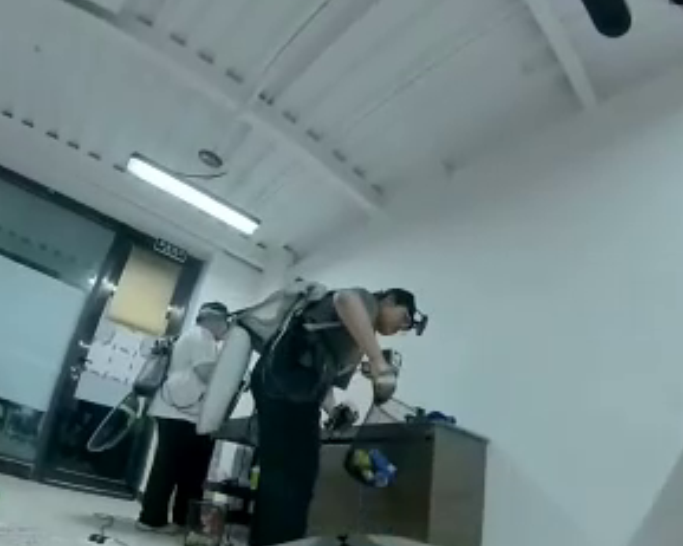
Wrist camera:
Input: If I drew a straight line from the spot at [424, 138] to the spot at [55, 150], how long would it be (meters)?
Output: The real-world distance between the spot at [424, 138] and the spot at [55, 150] is approximately 3.23 m.
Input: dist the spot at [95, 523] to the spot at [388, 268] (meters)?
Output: As the crow flies, the spot at [95, 523] to the spot at [388, 268] is 2.49 m.
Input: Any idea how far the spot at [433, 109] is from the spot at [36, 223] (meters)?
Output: The distance separating the spot at [433, 109] and the spot at [36, 223] is roughly 3.51 m.
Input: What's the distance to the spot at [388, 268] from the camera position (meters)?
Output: The camera sees the spot at [388, 268] at a depth of 2.69 m.
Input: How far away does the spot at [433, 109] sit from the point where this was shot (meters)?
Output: The spot at [433, 109] lies at roughly 2.51 m from the camera.
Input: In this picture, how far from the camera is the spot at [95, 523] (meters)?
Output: From where the picture was taken, the spot at [95, 523] is about 1.31 m away.
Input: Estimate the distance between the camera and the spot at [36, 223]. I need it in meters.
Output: The spot at [36, 223] lies at roughly 2.81 m from the camera.
